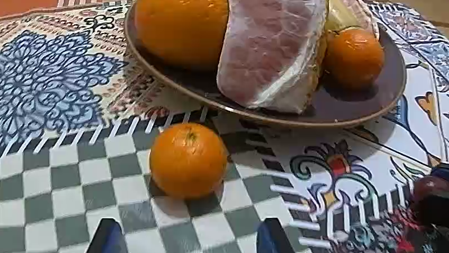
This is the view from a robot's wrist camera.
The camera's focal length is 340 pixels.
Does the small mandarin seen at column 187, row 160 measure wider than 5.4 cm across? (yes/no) No.
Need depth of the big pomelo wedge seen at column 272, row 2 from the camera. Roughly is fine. Approx. 15 cm.
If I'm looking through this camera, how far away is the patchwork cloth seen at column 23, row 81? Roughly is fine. Approx. 20 cm.
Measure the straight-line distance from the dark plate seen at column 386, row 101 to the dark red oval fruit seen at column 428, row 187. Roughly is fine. Approx. 6 cm.
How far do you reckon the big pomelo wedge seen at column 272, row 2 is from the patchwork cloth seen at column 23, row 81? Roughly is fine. Approx. 16 cm.
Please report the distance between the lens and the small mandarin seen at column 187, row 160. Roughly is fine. Approx. 14 cm.
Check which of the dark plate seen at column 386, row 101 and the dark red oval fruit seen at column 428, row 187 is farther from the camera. The dark plate.
